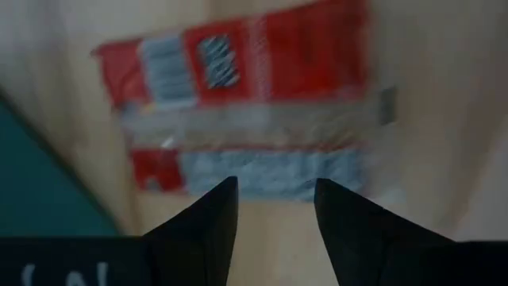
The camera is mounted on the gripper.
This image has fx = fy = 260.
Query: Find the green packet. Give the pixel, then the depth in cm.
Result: I can't answer that: there isn't a green packet in the photo.
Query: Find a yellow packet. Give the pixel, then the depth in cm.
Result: I don't see any yellow packet in this image.
